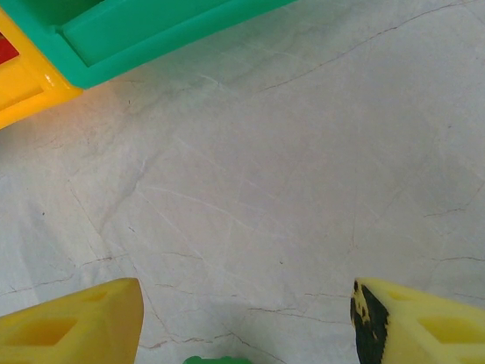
### From the wrist cam's point of view, where is the green bin near (96, 35) relative to the gripper's aim, horizontally and vertically? Answer in a sentence.
The horizontal and vertical correction to target the green bin near (96, 35) is 6.4 centimetres to the left and 5.8 centimetres up.

### If the end effector should aim straight at the yellow-orange bin near (23, 86), what in-plane move is needed? Answer in a sentence.
Aiming the tool tip at the yellow-orange bin near (23, 86) without moving forward requires 11.4 centimetres to the left and 3.2 centimetres up.

### Approach-axis distance from fingertips to the green bin near (96, 35), please. Answer in a sentence.
The approach-axis offset between the TCP and the green bin near (96, 35) is 8.8 centimetres.

### how far forward along the gripper's pointing direction is the yellow-orange bin near (23, 86) relative to the finger tips
Answer in a sentence.
Ignoring sideways offset, the yellow-orange bin near (23, 86) is ahead of the fingertips along the tool axis by 10.7 centimetres.

